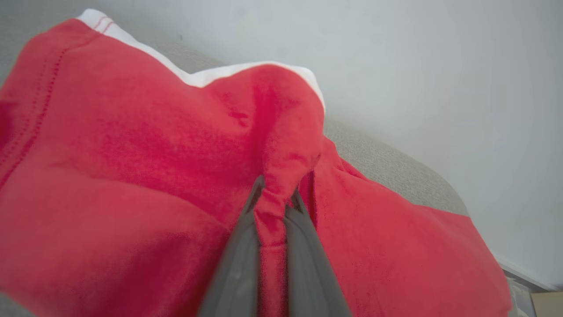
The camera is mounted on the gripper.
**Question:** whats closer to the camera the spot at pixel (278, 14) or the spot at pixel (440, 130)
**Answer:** the spot at pixel (278, 14)

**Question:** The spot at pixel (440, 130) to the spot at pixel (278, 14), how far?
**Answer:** 33.0 cm

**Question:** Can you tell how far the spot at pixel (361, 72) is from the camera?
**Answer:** 34.1 cm

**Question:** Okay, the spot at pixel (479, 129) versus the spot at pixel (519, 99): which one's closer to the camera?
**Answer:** the spot at pixel (519, 99)

